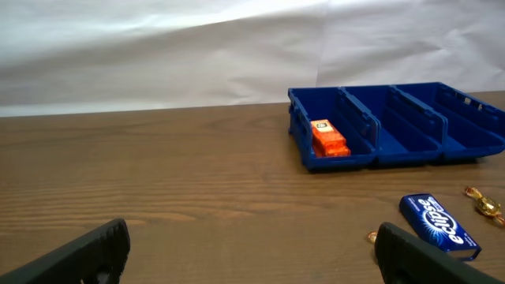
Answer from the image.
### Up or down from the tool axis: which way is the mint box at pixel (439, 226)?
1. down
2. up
1. down

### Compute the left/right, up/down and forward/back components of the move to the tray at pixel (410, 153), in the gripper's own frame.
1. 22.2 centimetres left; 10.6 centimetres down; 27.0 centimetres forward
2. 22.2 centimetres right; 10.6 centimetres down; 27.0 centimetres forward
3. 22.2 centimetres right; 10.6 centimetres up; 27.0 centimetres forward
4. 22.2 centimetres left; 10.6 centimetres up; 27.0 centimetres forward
2. 22.2 centimetres right; 10.6 centimetres down; 27.0 centimetres forward

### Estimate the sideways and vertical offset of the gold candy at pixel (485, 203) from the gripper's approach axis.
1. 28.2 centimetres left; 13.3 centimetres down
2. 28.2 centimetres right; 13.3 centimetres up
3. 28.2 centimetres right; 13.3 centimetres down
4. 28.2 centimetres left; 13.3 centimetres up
3. 28.2 centimetres right; 13.3 centimetres down

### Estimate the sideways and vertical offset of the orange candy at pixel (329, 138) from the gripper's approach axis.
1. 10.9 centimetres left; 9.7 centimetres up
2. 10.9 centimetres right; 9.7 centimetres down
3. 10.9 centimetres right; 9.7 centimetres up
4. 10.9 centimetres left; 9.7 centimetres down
2. 10.9 centimetres right; 9.7 centimetres down

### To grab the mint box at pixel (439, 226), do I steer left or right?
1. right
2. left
1. right

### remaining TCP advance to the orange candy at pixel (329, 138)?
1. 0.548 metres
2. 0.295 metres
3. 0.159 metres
2. 0.295 metres

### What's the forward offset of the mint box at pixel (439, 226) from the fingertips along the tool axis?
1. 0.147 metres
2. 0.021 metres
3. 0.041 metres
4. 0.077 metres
1. 0.147 metres

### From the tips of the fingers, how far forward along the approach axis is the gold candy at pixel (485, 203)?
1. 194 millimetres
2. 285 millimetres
1. 194 millimetres

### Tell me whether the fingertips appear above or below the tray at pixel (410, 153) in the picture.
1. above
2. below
2. below

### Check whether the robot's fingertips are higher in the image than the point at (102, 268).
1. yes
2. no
1. yes

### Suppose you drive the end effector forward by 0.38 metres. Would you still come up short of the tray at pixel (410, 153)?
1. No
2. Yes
1. No

